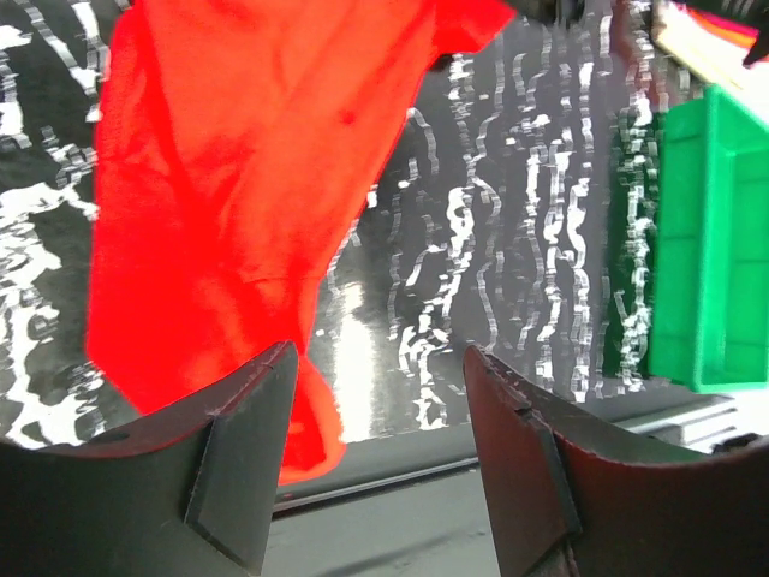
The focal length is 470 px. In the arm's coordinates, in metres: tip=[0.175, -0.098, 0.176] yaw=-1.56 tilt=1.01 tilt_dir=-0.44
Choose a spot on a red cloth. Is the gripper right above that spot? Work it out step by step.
Red cloth: at (255, 113)
Spot straight below the gripper: (227, 322)
Gap right in the image ≈ 0.012 m
Gap up in the image ≈ 0.127 m
Image right, in the arm's axes = (cos(yaw), sin(yaw)) = (cos(-1.56), sin(-1.56)) = (0.011, -1.000)
Image up, in the arm's axes = (-sin(yaw), cos(yaw)) = (1.000, 0.011)
Move = gap right · image right + gap up · image up = 0.012 · (0.011, -1.000) + 0.127 · (1.000, 0.011) = (0.127, -0.011) m
Goal = tip + move = (0.175, -0.098) + (0.127, -0.011) = (0.302, -0.109) m
Distance to move = √(0.127² + (-0.011)²) = 0.127 m
Lined up (within 0.02 m)? 0.127 ≥ 0.02, so no
